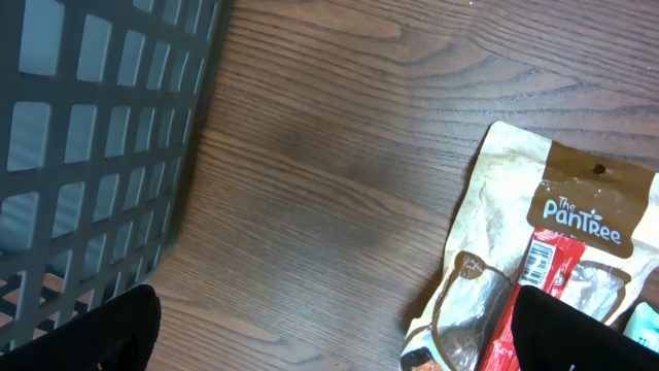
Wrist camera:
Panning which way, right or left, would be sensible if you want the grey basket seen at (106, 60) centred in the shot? left
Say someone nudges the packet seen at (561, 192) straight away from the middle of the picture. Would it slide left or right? right
